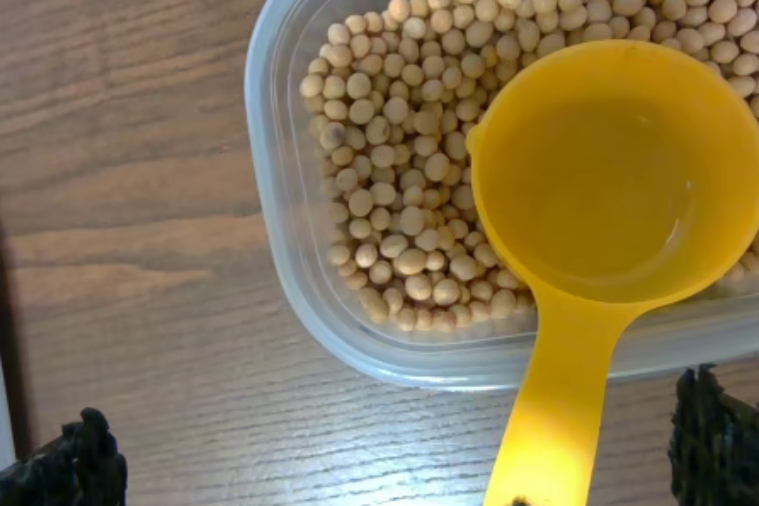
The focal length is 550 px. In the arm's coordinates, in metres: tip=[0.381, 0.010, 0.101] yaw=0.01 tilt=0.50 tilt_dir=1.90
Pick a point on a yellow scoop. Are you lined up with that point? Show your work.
Yellow scoop: at (627, 195)
Spot straight below the gripper: (408, 396)
Offset right in the image ≈ 0.057 m
Offset up in the image ≈ 0.053 m
Image right, in the arm's axes = (cos(yaw), sin(yaw)) = (cos(0.01), sin(0.01)) = (1.000, 0.010)
Image up, in the arm's axes = (-sin(yaw), cos(yaw)) = (-0.010, 1.000)
Move = offset right × image right + offset up × image up = 0.057 × (1.000, 0.010) + 0.053 × (-0.010, 1.000) = (0.056, 0.054) m
Target = tip + move = (0.381, 0.010) + (0.056, 0.054) = (0.437, 0.064) m
Length of the move = √(0.056² + 0.054²) = 0.078 m
Lined up (within 0.02 m)? 0.078 ≥ 0.02, so no
